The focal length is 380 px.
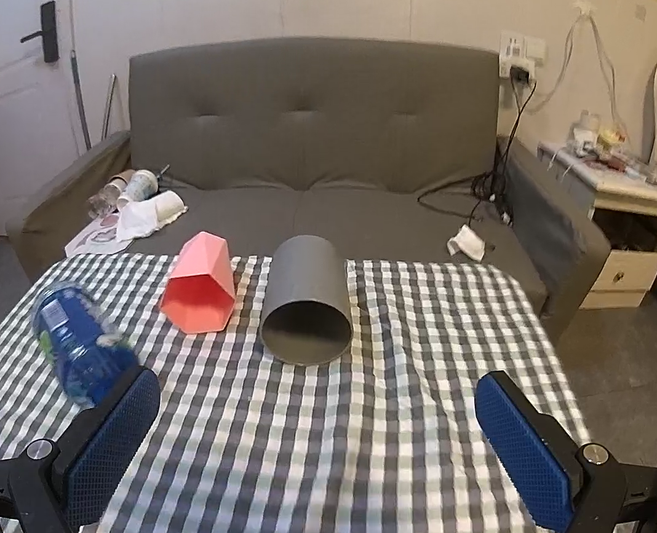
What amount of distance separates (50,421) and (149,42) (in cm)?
123.3

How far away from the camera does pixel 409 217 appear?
3.113 feet

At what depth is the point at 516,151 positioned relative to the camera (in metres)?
0.981

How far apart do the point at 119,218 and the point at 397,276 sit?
0.837 metres

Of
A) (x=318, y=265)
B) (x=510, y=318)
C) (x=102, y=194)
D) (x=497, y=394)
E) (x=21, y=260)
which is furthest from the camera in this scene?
(x=102, y=194)

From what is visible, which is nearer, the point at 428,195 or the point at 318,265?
the point at 318,265

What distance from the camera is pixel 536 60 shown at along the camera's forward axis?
0.977 meters

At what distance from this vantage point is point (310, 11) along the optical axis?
96.0 cm

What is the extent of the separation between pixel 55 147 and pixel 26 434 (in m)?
1.484

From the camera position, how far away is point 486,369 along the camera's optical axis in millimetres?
294

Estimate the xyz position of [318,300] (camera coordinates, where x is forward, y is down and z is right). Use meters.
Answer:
(0.266, 0.024, -0.007)

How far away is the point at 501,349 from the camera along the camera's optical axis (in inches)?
12.31

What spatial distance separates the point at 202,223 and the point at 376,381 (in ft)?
2.499

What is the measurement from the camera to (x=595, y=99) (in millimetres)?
1016

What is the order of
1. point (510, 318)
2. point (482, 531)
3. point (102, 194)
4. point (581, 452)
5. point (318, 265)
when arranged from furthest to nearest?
1. point (102, 194)
2. point (510, 318)
3. point (318, 265)
4. point (482, 531)
5. point (581, 452)

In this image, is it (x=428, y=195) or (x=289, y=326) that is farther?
(x=428, y=195)

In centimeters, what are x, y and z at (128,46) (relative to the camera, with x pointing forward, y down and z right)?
(100.9, -75.7, -68.3)

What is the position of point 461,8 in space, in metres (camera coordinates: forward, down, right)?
(0.918, -0.793, 0.414)

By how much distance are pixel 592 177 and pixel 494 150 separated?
0.313m

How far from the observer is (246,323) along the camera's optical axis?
340 millimetres

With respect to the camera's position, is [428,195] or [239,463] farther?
[428,195]

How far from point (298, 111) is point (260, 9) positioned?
0.371 meters

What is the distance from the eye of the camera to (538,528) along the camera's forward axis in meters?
0.174
